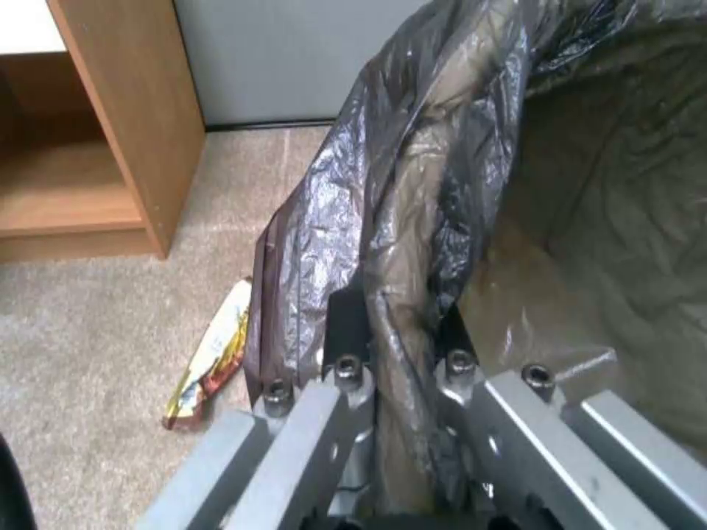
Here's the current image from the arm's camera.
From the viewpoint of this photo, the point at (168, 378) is 54.3 centimetres away.
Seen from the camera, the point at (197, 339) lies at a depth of 57.7 centimetres.
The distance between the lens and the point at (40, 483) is 45.0 centimetres.
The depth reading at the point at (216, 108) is 85.0 centimetres.
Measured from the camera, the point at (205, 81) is 81.2 centimetres away.
